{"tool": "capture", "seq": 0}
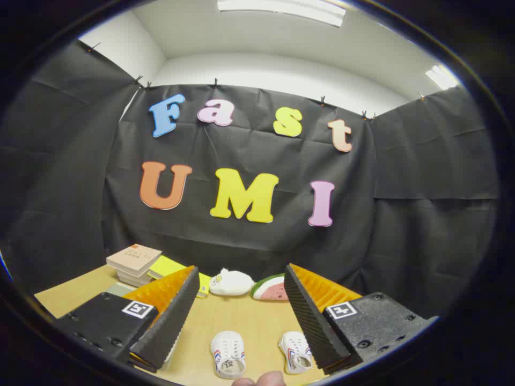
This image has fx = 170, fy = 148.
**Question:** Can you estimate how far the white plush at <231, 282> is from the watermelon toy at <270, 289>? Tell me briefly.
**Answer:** roughly 160 millimetres

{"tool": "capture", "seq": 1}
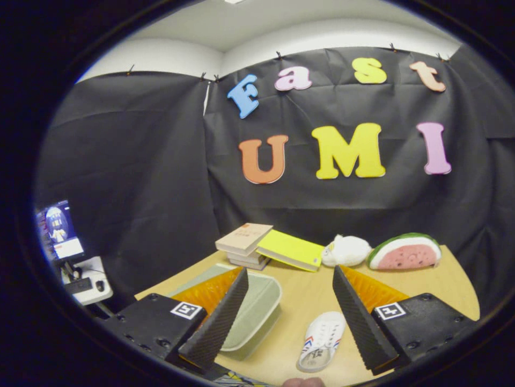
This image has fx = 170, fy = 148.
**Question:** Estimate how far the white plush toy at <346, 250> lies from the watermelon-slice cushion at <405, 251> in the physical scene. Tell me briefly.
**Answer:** 223 millimetres

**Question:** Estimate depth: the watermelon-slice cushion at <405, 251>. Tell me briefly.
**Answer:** Roughly 379 millimetres from the viewpoint.

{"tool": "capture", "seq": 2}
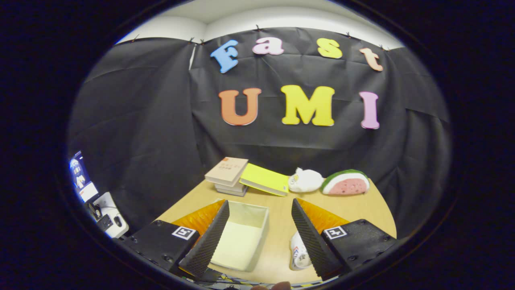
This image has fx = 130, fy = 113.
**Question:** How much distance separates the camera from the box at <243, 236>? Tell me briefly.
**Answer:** It's roughly 367 millimetres from the lens.

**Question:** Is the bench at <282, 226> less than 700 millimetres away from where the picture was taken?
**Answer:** yes

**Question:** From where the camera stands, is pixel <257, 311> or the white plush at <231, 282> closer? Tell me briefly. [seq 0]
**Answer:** Pixel <257, 311> is in front.

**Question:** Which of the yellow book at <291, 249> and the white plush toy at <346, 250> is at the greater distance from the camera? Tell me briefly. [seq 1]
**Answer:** That would be the yellow book.

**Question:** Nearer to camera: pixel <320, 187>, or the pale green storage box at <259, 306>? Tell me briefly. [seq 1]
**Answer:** The pale green storage box at <259, 306>.

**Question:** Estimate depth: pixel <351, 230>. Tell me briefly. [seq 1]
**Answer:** Somewhere near 743 millimetres.

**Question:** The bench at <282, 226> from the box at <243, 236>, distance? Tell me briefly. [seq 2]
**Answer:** Straight line: 160 millimetres.

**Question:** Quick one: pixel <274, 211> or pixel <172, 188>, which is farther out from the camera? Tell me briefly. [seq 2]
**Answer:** Pixel <172, 188> is more distant.

